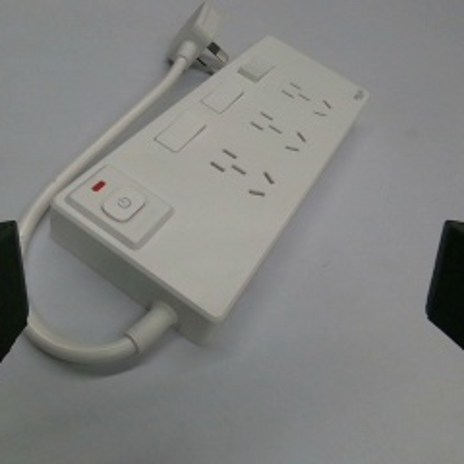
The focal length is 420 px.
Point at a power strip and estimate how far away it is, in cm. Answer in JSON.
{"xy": [173, 217], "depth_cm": 18.3}
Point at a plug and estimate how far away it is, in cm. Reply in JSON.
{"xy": [194, 37], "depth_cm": 26.7}
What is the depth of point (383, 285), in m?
0.22
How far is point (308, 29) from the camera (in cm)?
37.1
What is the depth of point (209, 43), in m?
0.28
